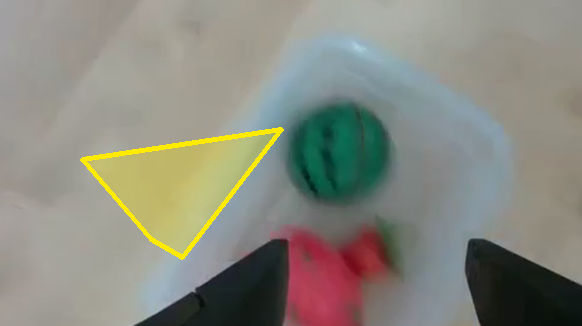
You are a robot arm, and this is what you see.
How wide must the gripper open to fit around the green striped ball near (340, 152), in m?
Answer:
0.057
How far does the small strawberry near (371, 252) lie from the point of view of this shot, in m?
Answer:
0.241
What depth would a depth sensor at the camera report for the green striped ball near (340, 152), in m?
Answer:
0.213
